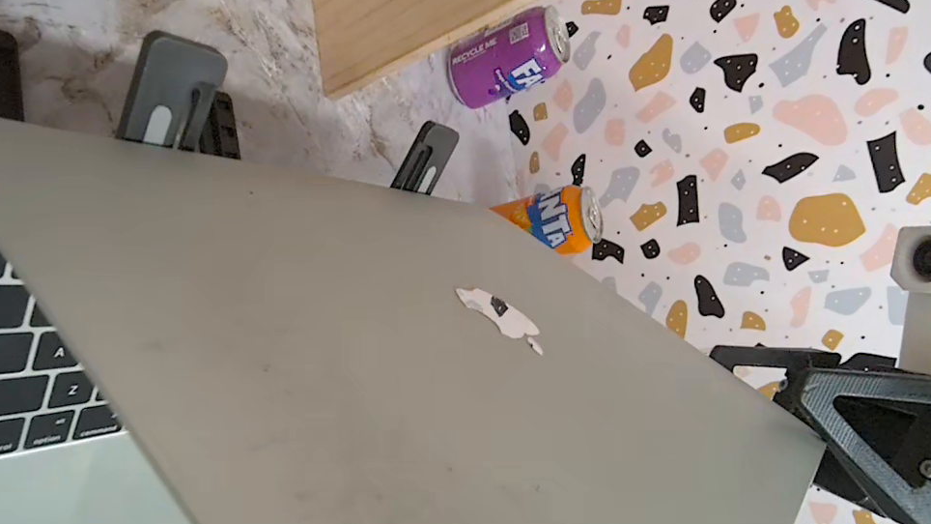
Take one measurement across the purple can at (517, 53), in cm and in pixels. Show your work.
Real size: about 12.2 cm
Endpoints: (451, 85), (566, 31)
Size in pixels = sqrt((566 - 451)^2 + (85 - 31)^2) = 127 px
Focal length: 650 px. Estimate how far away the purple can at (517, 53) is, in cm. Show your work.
Depth = focal length * real size / size in pixels = 650 * 12.2 / 127 = 62.4 cm
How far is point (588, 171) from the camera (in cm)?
81.2
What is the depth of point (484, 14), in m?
0.434
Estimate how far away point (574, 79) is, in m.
0.814
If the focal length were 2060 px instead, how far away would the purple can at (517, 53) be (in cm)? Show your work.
Depth = focal length * real size / size in pixels = 2060 * 12.2 / 127 = 197.9 cm
